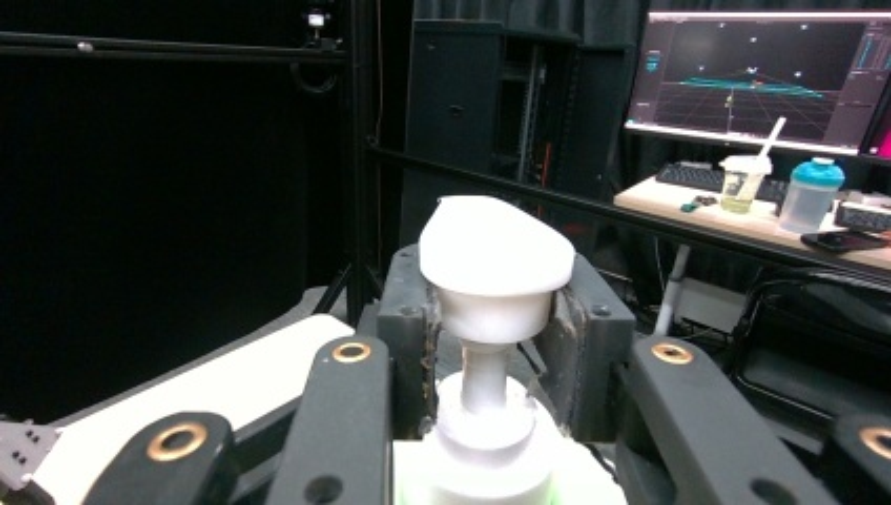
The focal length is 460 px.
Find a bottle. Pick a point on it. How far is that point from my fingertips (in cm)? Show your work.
Where the fingertips would meet: at (480, 278), depth ≈ 11.2 cm
Bottle: at (818, 175), depth ≈ 94.3 cm
Ahead = object depth - fingertip depth = 94.3 - 11.2 = 83.1 cm
Right of the fingertips ≈ 77.0 cm
Down from the fingertips ≈ -16.5 cm
Distance = sqrt(ahead^2 + right^2 + down^2) = sqrt(83.1^2 + 77.0^2 + (-16.5)^2) = 114.5 cm
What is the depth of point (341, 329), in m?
0.77
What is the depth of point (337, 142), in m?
1.65
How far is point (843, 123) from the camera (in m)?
1.19
